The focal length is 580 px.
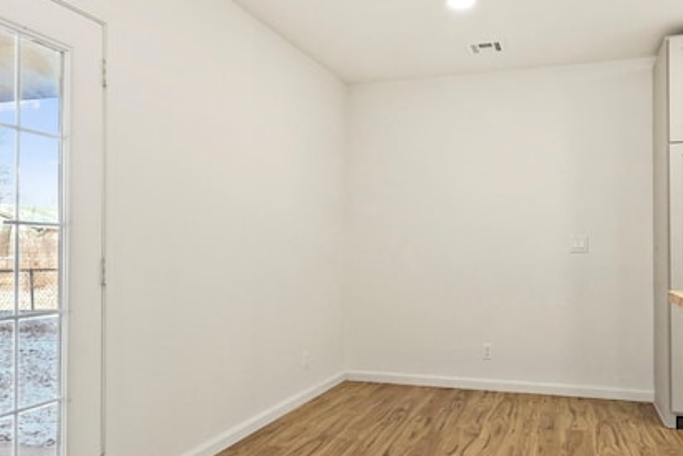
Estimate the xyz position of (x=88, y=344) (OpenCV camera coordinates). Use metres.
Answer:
(-1.03, 0.48, 2.45)

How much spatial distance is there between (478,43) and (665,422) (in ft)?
9.37

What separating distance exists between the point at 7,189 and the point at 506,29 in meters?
3.05

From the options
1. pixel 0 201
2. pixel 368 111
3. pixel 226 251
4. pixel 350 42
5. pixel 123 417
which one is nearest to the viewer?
pixel 0 201

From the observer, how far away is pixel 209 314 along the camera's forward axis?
3.23 m

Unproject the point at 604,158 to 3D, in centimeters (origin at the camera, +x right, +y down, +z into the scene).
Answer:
(203, -54, 437)

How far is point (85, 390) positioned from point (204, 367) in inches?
32.2

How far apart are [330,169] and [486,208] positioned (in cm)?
132

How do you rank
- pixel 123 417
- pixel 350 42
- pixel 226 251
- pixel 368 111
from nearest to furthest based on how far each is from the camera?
pixel 123 417, pixel 226 251, pixel 350 42, pixel 368 111

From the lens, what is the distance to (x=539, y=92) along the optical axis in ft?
15.0

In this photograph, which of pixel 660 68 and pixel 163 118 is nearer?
pixel 163 118

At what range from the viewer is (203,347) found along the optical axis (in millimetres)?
3163

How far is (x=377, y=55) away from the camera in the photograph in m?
4.43

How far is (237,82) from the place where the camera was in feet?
11.6

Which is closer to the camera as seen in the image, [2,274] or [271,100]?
[2,274]

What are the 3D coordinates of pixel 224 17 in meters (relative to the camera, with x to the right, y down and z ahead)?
(-0.66, -1.20, 3.43)

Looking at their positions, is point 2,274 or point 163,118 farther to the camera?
point 163,118

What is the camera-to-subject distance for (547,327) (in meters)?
4.47

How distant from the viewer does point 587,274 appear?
14.4 ft

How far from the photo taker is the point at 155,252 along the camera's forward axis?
112 inches

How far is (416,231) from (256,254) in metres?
1.69

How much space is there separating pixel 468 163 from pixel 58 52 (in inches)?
127

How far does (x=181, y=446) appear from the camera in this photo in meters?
2.98
